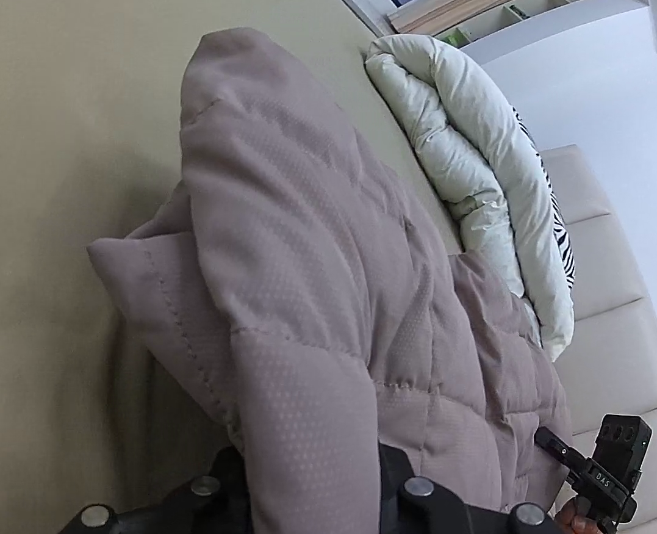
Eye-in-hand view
### What is the true 3D distance from the point at 364,122 to the point at 104,264? Tell me briefly.
Straight-line distance, the point at 364,122 to the point at 104,264: 602 mm.

### Measure the straight-line distance from the point at 525,51 to the point at 113,168. Tell me briefly.
As the crow flies, the point at 525,51 to the point at 113,168 is 2462 mm.

### Is the point at 104,264 in front of the point at 364,122, as seen from the camera?
Yep.

### Find the depth of the point at 72,509. Tell me briefly.
The estimated depth of the point at 72,509 from the camera is 87 mm.

### the depth at the point at 113,168? Tell me briefly.
In this image, the depth of the point at 113,168 is roughly 182 mm.

### Find the distance between the point at 437,90 and the point at 72,509. Tell me briefly.
Measured point to point, the point at 437,90 and the point at 72,509 are 957 mm apart.

